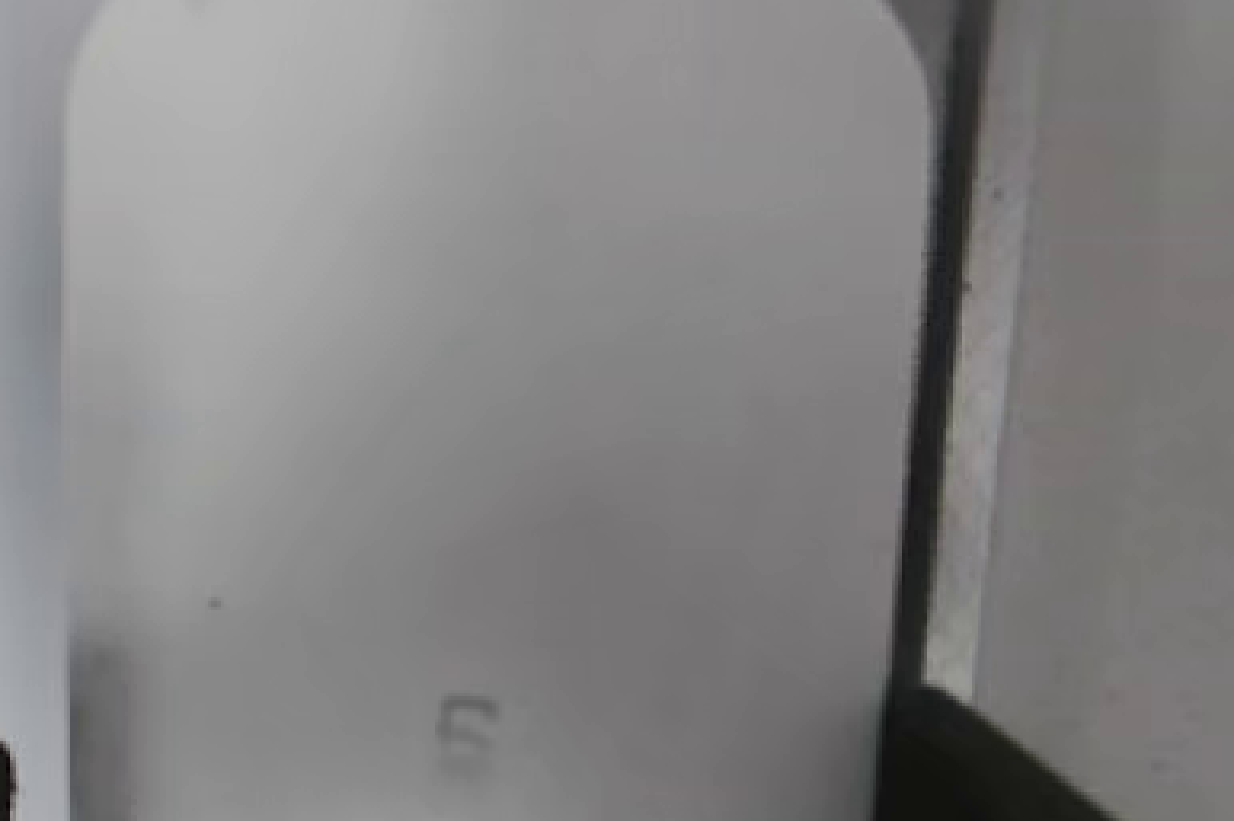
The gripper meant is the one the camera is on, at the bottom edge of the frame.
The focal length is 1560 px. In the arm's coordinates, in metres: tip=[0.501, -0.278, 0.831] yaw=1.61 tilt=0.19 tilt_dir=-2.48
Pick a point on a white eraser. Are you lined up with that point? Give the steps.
White eraser: at (487, 404)
Spot straight below the gripper: (426, 800)
Error right in the image: about 0.004 m
Error up in the image: about 0.032 m
Image right, in the arm's axes = (cos(yaw), sin(yaw)) = (cos(1.61), sin(1.61)) = (-0.039, 0.999)
Image up, in the arm's axes = (-sin(yaw), cos(yaw)) = (-0.999, -0.039)
Move = error right * image right + error up * image up = 0.004 * (-0.039, 0.999) + 0.032 * (-0.999, -0.039) = (-0.032, 0.003) m
New position = tip + move = (0.501, -0.278) + (-0.032, 0.003) = (0.469, -0.275) m
Distance to move = sqrt((-0.032)^2 + 0.003^2) = 0.032 m
Lined up (within 0.02 m)? 0.032 >= 0.02, so no
